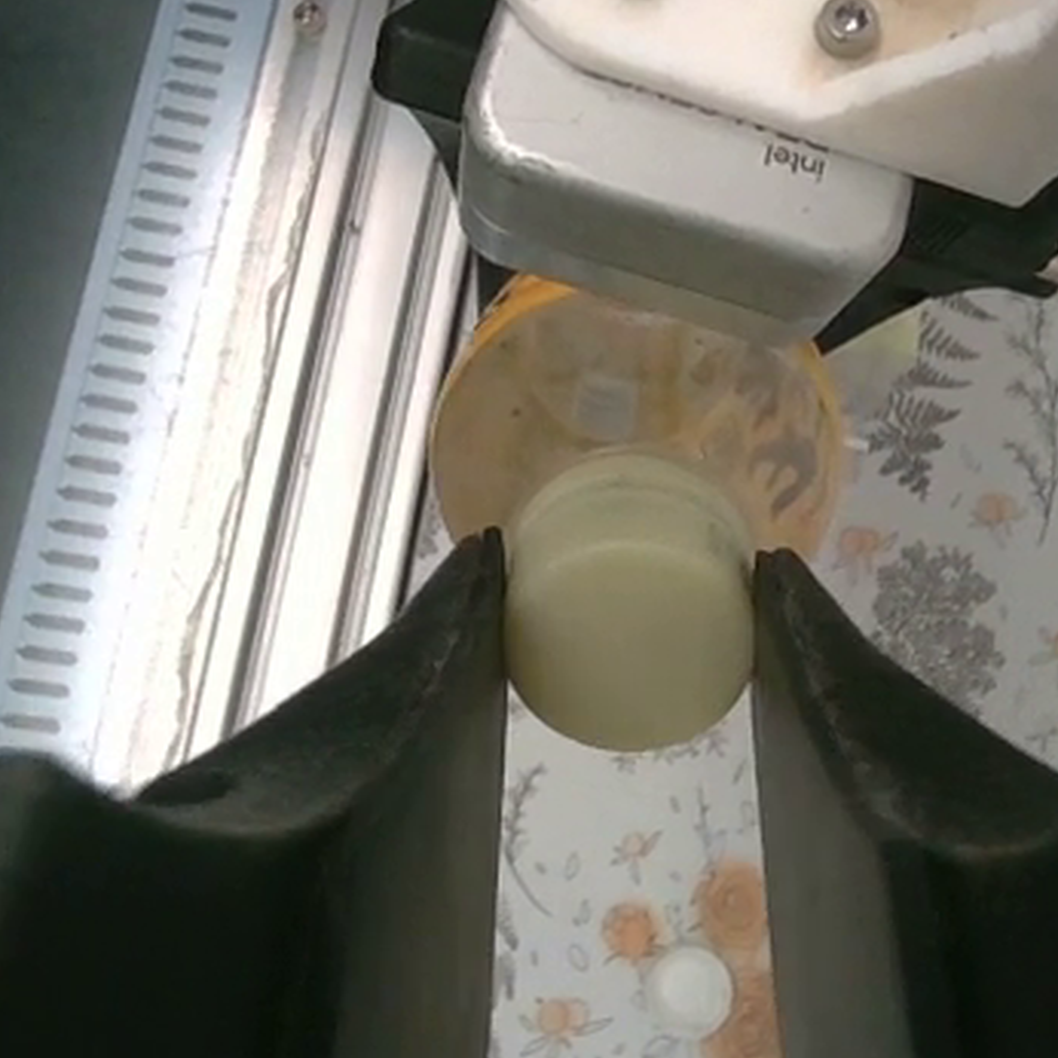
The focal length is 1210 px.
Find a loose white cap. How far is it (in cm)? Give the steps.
Location: (686, 992)
Edge pixels: (660, 960), (723, 1022)
Size in pixels = sqrt((723 - 660)**2 + (1022 - 960)**2) = 88 px
Actual size ~ 3.2 cm
Depth = focal length * actual size / size in pixels = 1210 * 3.2 / 88 = 44.0 cm
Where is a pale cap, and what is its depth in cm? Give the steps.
Location: (625, 600)
Edge pixels: (629, 454), (629, 753)
Size in pixels = 753 - 454 = 299 px
Actual size ~ 3.5 cm
Depth = focal length * actual size / size in pixels = 1210 * 3.5 / 299 = 14.2 cm
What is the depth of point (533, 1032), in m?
0.41
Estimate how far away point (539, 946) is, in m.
0.42
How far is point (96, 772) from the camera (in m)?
0.40
